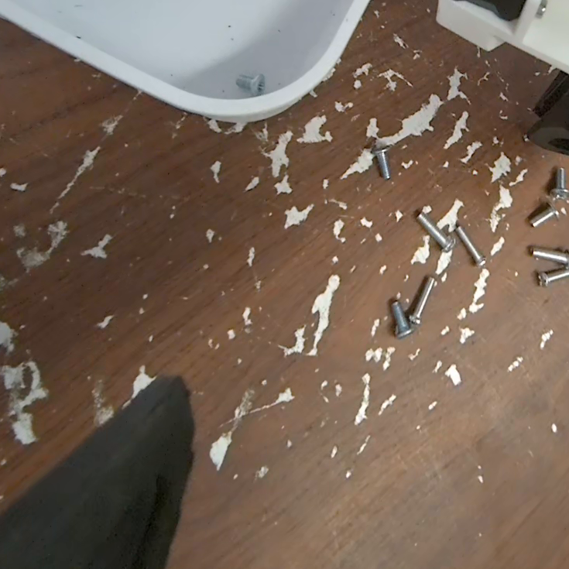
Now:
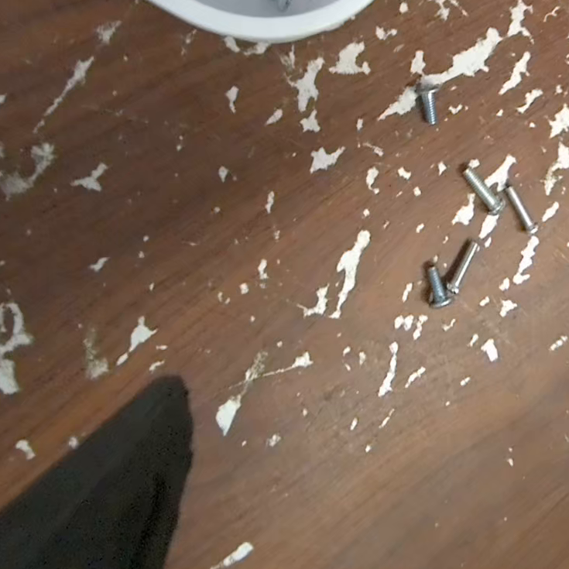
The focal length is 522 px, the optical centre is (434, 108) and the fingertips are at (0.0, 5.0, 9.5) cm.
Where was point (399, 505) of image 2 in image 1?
[379, 527]
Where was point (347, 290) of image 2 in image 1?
[322, 329]
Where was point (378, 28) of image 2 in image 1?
[336, 102]
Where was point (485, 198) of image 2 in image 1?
[438, 238]
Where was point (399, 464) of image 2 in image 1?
[378, 488]
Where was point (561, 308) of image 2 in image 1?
[515, 332]
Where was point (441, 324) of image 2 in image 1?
[407, 354]
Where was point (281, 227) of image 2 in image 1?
[261, 278]
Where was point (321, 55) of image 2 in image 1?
[290, 129]
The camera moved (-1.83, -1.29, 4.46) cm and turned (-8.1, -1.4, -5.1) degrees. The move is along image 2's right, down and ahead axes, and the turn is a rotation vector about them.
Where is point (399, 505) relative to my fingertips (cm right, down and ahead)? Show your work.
In image 1: (379, 527)
Lens distortion: small
Corrected for the turn = (379, 527) rotated by (8.1, 1.4, 5.1) degrees = (366, 411)
Shift in y = 411 - 505 = -94 px
Pixels from centre = 411 - 108 = 303 px
Depth = (focal length * move down - pixels from centre * move ahead) / shift = (522 * (-1.29) - 303 * 4.46) / (-94) = (-673.38 - 1351.38) / (-94) = -2024.76 / (-94) = 21.5 cm
Right of the camera ~ -1.5 cm
Down from the camera ~ 15.3 cm
Offset = (right, down, depth) - fingertips = (-1.5, 15.3, 21.5) - (0.0, 5.0, 9.5) = (-1.5, 10.3, 12.0) cm
Would the fingertips close on that exact spot? no
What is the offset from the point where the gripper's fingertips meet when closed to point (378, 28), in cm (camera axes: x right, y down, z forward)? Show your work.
In image 1: (336, 102)
Lens distortion: small
Corrected for the turn = (336, 102) rotated by (8.1, 1.4, 5.1) degrees = (352, 20)
Shift in x = 352 - 378 = -26 px
Pixels from centre = 352 - 434 = -82 px
Depth = (focal length * move right - pixels from centre * move ahead) / shift = (522 * (-1.83) - (-82) * 4.46) / (-26) = (-955.26 - (-365.72)) / (-26) = -589.54 / (-26) = 22.7 cm
Right of the camera ~ -2.5 cm
Down from the camera ~ -3.3 cm
Offset = (right, down, depth) - fingertips = (-2.5, -3.3, 22.7) - (0.0, 5.0, 9.5) = (-2.5, -8.3, 13.2) cm
Would the fingertips close on that exact spot? no
